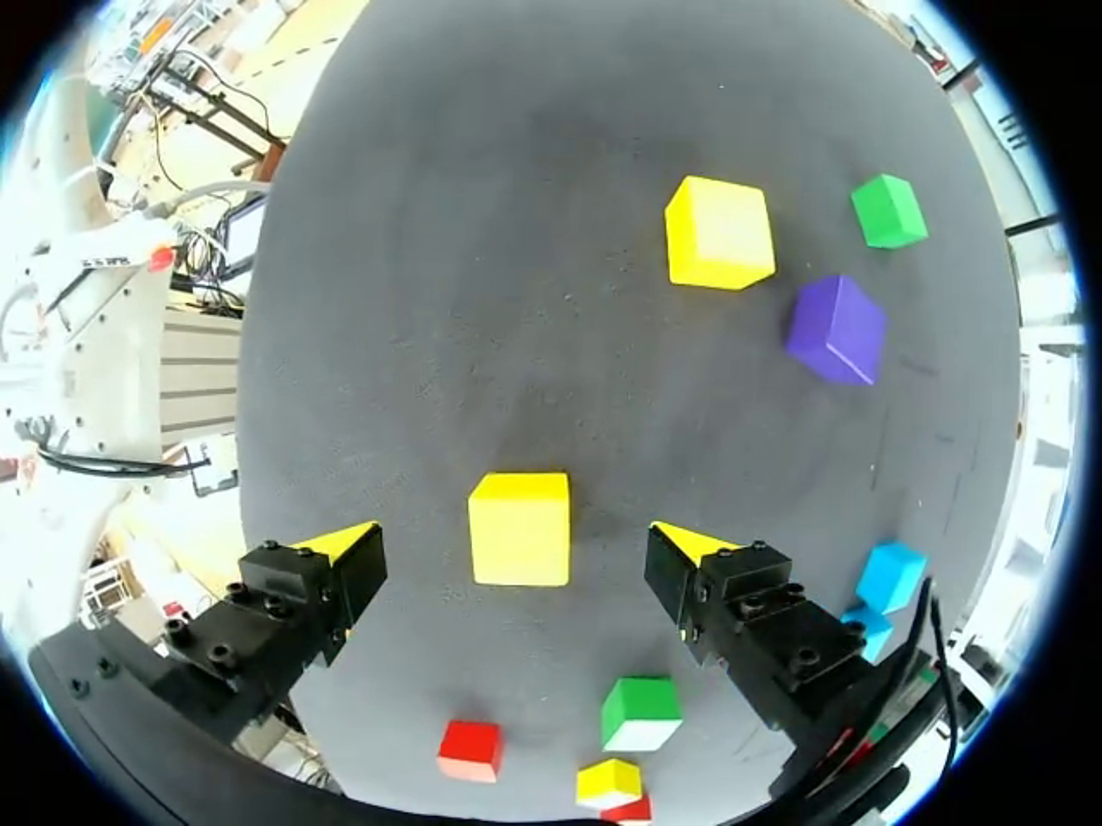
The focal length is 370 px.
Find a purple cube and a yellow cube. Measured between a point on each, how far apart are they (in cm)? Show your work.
Purple cube: at (837, 329), depth ≈ 8.6 cm
Yellow cube: at (519, 529), depth ≈ 9.9 cm
Difference in the image plane ≈ 12.0 cm
Depth difference = 9.9 − 8.6 = 1.3 cm
Distance = √(difference in the image plane² + depth difference²) = √(12.0² + 1.3²) = 12.1 cm
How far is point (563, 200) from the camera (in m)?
0.122
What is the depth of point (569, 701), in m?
0.136
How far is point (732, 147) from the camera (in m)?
0.111
